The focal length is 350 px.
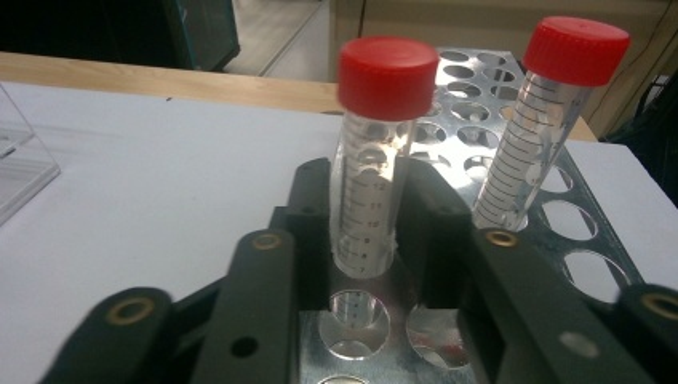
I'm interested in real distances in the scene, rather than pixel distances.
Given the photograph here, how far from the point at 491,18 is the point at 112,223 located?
1.391 metres

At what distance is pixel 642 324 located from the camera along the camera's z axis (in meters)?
0.053

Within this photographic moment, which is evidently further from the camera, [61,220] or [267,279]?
[61,220]

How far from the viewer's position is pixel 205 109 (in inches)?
12.13

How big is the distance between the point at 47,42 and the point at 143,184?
4.417ft

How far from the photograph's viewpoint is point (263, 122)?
0.297 meters

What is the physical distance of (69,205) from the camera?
0.723 ft

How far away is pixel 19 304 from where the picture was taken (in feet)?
0.560

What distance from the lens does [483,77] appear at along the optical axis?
0.204 metres

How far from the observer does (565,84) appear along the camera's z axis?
0.281 feet

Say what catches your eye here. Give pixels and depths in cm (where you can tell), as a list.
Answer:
- metal rack (592, 264)
- red cap (387, 84): 6.3 cm

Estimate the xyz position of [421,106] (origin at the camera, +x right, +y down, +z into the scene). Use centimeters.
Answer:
(1.6, -1.7, 6.8)

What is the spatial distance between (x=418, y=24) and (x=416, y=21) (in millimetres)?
14

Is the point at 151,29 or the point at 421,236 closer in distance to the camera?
the point at 421,236

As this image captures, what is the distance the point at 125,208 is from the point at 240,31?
8.139 feet

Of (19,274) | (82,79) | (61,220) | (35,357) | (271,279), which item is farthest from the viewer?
(82,79)

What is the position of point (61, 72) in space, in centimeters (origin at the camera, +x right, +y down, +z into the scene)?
(-32.1, -13.8, 40.0)

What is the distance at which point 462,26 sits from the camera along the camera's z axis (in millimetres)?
1275
